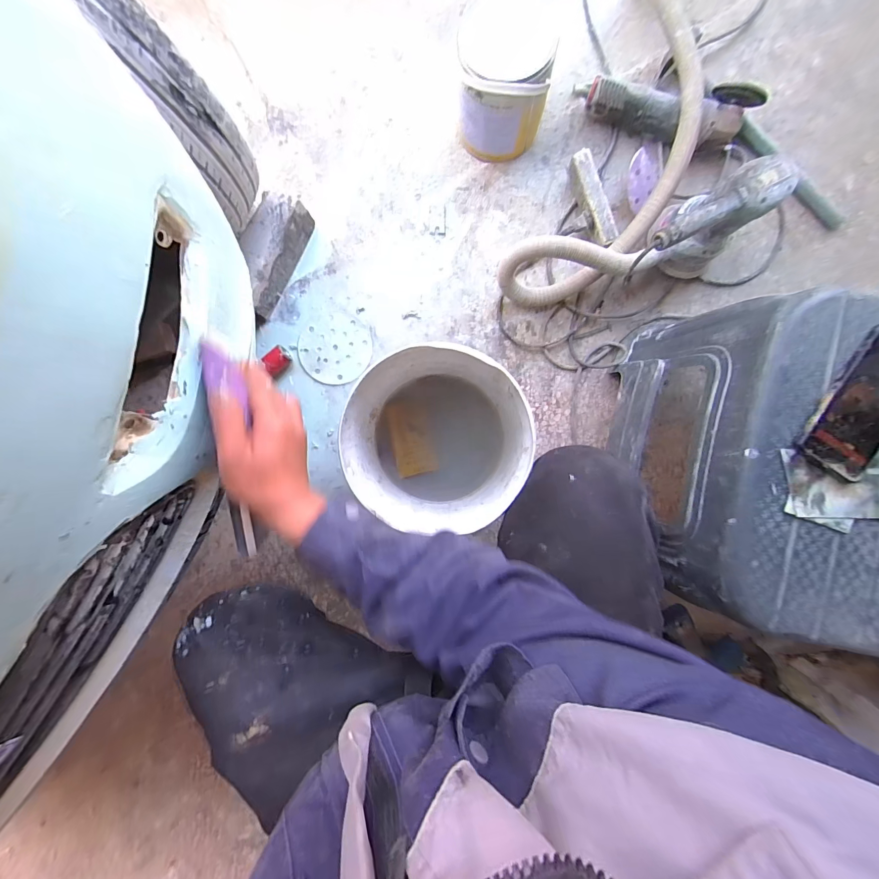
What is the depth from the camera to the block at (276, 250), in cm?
71.4
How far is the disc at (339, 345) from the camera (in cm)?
74.0
